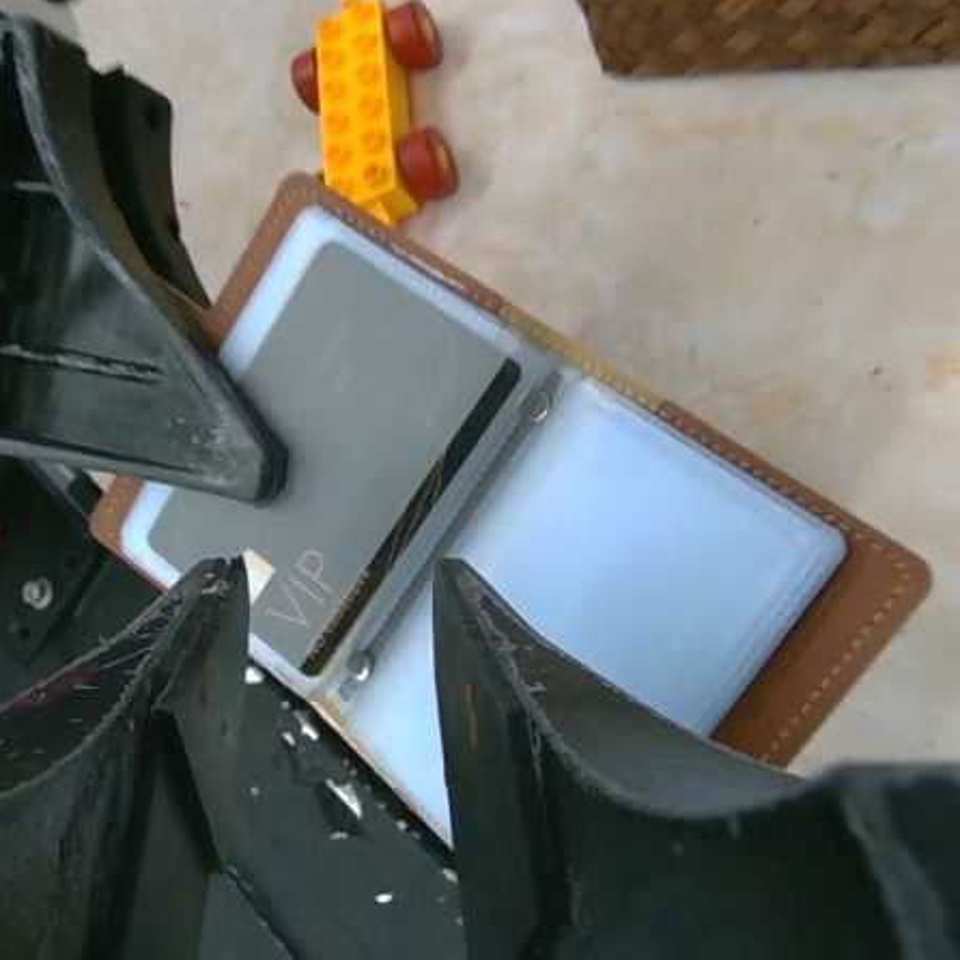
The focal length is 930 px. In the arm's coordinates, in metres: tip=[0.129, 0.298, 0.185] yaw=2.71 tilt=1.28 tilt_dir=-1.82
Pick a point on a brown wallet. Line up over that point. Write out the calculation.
Brown wallet: at (872, 593)
Where the gripper would land: (638, 685)
Offset right in the image ≈ 0.073 m
Offset up in the image ≈ -0.001 m
Image right, in the arm's axes = (cos(yaw), sin(yaw)) = (cos(2.71), sin(2.71)) = (-0.908, 0.418)
Image up, in the arm's axes = (-sin(yaw), cos(yaw)) = (-0.418, -0.908)
Move = offset right × image right + offset up × image up = 0.073 × (-0.908, 0.418) + (-0.001) × (-0.418, -0.908) = (-0.066, 0.031) m
New position = tip + move = (0.129, 0.298) + (-0.066, 0.031) = (0.063, 0.329) m
Distance to move = √((-0.066)² + 0.031²) = 0.073 m
Lined up before moving (within 0.02 m)? 0.073 ≥ 0.02, so no
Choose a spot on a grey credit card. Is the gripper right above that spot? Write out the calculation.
Grey credit card: at (379, 388)
Where the gripper would land: (638, 685)
Offset right in the image ≈ -0.014 m
Offset up in the image ≈ 0.051 m
Image right, in the arm's axes = (cos(yaw), sin(yaw)) = (cos(2.71), sin(2.71)) = (-0.908, 0.418)
Image up, in the arm's axes = (-sin(yaw), cos(yaw)) = (-0.418, -0.908)
Move = offset right × image right + offset up × image up = -0.014 × (-0.908, 0.418) + 0.051 × (-0.418, -0.908) = (-0.009, -0.052) m
New position = tip + move = (0.129, 0.298) + (-0.009, -0.052) = (0.120, 0.246) m
Distance to move = √((-0.009)² + (-0.052)²) = 0.053 m
Lined up (within 0.02 m)? 0.053 ≥ 0.02, so no
